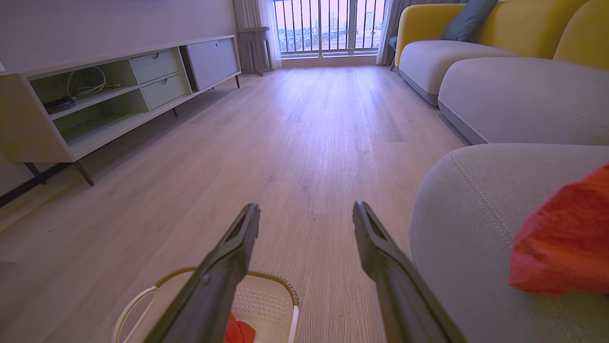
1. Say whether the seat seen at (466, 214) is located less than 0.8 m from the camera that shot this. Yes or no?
yes
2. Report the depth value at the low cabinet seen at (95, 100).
about 1.10 m
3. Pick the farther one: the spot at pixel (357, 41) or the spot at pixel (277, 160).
the spot at pixel (357, 41)
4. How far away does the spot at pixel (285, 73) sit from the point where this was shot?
about 3.30 m
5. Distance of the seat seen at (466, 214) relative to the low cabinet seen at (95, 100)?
about 1.51 m
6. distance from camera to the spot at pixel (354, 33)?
about 3.49 m
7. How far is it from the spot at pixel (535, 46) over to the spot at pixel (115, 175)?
about 2.54 m
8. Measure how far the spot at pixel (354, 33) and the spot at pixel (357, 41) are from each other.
about 0.11 m
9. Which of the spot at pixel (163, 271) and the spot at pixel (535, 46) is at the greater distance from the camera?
the spot at pixel (535, 46)
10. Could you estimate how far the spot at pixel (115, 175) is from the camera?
about 1.19 m
